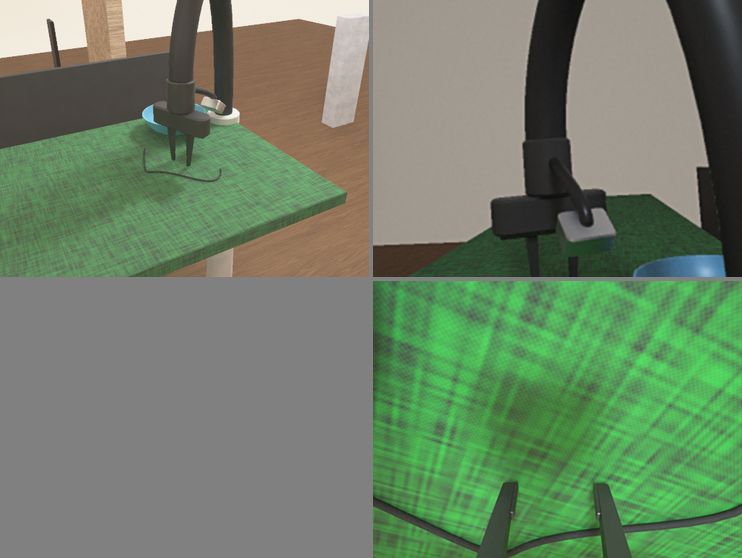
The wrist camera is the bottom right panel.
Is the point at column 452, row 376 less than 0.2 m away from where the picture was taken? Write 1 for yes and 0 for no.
1

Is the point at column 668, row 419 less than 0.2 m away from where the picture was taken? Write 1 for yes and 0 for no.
1

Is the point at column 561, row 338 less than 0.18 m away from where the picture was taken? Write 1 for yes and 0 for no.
1

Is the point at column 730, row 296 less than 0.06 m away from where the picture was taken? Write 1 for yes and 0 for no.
0

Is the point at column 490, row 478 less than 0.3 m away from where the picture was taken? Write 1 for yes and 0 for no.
1

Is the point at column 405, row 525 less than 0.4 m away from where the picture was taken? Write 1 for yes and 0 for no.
1

